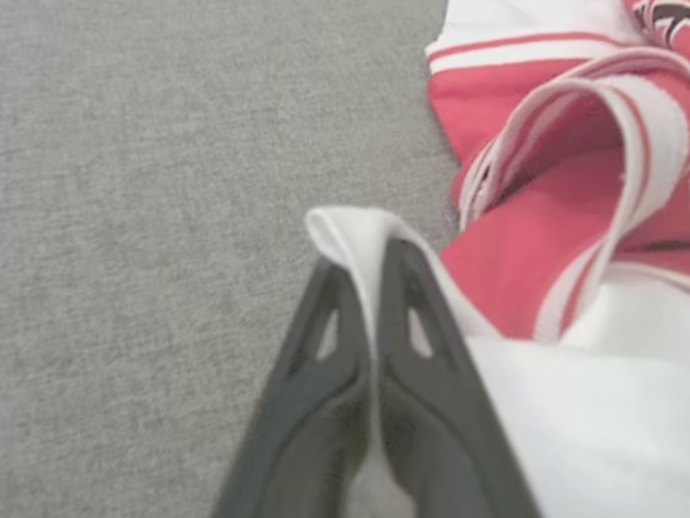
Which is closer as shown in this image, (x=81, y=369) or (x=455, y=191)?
(x=81, y=369)

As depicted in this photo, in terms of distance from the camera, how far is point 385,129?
0.225 m

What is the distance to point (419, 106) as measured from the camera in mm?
234

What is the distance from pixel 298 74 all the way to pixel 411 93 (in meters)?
0.037

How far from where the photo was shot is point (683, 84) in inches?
6.99

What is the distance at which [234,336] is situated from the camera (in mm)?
176

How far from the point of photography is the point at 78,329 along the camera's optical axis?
0.564 feet

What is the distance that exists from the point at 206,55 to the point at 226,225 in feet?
0.242

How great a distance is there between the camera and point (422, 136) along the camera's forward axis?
0.225 metres

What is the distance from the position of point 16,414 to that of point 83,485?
22mm

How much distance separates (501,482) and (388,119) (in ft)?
0.562

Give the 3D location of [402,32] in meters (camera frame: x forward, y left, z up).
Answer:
(0.261, -0.020, 0.081)

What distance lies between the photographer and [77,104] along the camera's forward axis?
21.7cm

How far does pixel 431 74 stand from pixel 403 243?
0.161 meters

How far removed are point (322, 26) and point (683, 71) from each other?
0.410ft

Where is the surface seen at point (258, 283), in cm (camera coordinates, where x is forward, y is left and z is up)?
(18.6, 2.1, -0.6)

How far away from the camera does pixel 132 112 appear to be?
21.8cm

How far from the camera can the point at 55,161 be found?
0.202 m

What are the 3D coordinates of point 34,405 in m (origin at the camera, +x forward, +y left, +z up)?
(0.161, 0.065, -0.030)

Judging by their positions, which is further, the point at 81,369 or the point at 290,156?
the point at 290,156
